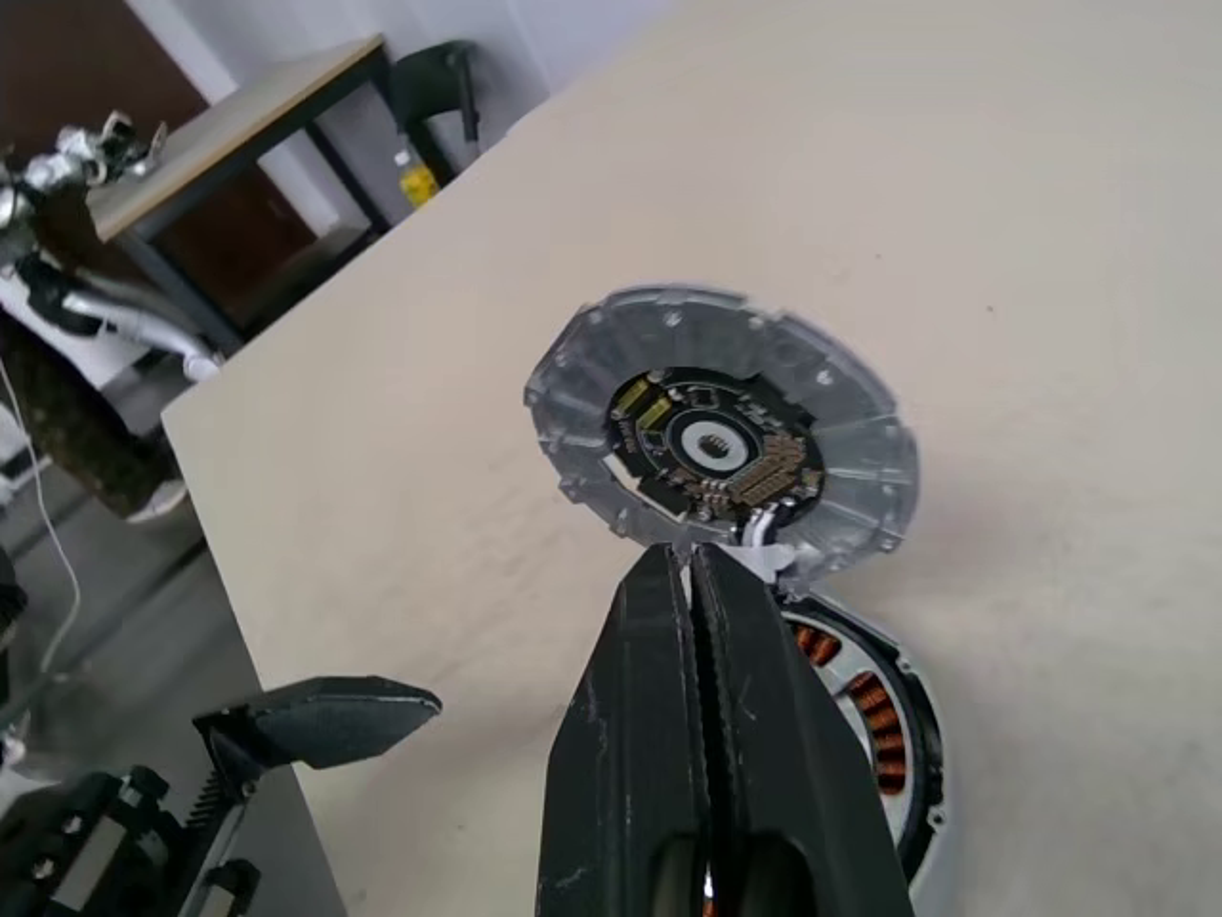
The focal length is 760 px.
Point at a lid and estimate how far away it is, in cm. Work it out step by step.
Location: (697, 415)
Endpoints: (539, 367), (914, 497)
Span in pixels = sqrt((914 - 539)^2 + (497 - 367)^2) = 397 px
Physical span: about 8.6 cm
Distance from the camera = focal length * physical span / span in pixels = 760 * 8.6 / 397 = 16.5 cm
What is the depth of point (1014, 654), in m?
0.192
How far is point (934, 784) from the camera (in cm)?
15.4
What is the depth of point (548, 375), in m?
0.171
